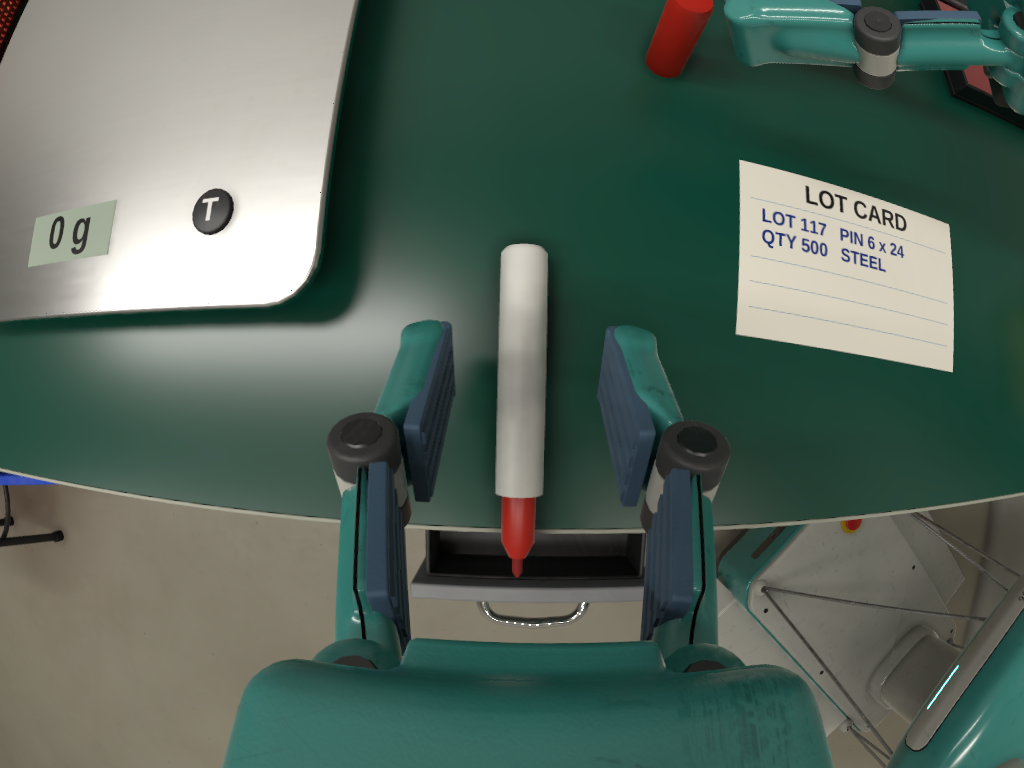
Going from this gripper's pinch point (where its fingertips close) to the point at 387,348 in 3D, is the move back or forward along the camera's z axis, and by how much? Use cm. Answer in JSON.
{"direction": "forward", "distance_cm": 5.8}

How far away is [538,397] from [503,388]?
12 millimetres

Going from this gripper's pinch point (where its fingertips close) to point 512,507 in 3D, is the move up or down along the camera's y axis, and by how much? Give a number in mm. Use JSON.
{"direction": "down", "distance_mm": 42}

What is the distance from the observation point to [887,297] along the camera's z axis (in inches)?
7.61

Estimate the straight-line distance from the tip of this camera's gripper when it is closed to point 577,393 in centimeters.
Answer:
6.1

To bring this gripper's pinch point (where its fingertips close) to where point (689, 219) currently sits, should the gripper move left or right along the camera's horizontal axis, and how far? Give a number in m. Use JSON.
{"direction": "right", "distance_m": 0.067}

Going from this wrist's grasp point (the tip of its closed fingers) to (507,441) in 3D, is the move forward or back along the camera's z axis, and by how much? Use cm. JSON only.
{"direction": "forward", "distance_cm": 4.2}

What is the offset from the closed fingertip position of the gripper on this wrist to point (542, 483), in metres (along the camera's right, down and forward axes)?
(0.007, 0.034, 0.046)

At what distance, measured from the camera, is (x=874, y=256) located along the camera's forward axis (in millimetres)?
194

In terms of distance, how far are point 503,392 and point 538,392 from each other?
0.039ft

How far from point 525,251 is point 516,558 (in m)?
0.109

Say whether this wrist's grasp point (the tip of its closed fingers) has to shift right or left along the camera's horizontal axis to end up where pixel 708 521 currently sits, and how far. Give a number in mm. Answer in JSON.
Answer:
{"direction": "right", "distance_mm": 34}

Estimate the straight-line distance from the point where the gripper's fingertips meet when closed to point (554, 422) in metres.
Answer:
0.060

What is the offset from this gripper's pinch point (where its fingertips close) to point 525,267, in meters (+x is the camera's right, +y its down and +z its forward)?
(0.000, -0.042, 0.042)

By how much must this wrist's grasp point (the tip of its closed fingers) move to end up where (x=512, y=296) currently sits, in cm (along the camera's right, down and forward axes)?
(-0.4, -3.1, 4.2)

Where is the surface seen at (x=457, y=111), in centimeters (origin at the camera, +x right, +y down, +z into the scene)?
(-2.2, -11.2, 19.6)

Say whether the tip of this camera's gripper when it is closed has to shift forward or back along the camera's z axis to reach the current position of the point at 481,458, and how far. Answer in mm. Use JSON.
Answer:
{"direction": "forward", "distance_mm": 57}

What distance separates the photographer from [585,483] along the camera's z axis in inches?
7.61

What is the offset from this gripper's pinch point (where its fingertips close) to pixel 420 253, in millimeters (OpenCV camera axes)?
(-39, -51, 59)

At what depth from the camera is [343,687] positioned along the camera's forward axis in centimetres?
4.9
